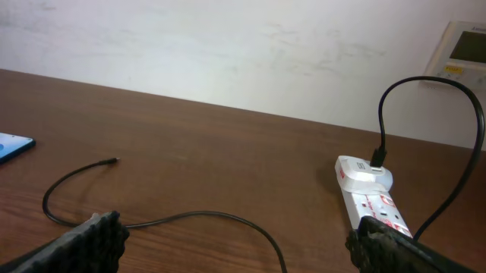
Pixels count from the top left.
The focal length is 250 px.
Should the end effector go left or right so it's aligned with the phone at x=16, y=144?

left

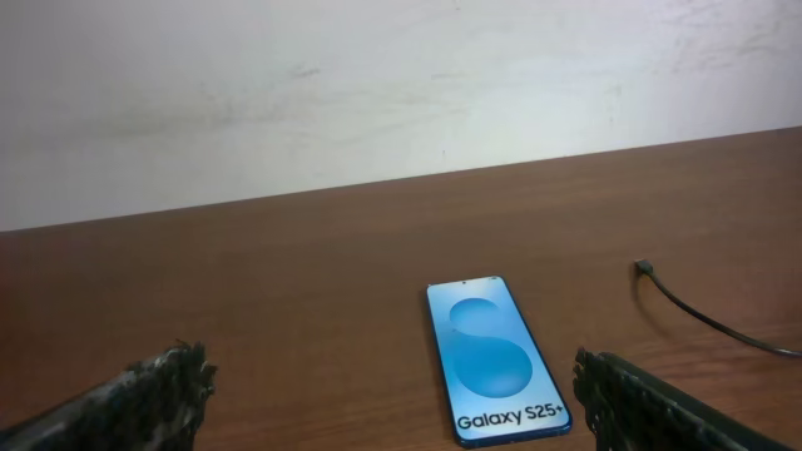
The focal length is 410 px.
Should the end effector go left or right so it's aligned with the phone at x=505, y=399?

right

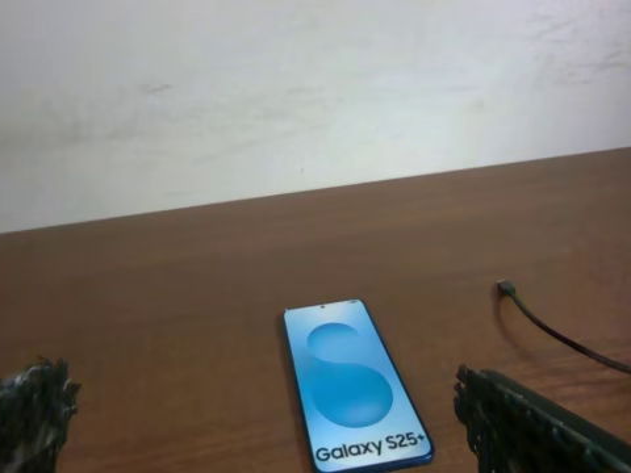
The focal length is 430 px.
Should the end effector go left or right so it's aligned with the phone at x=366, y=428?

right

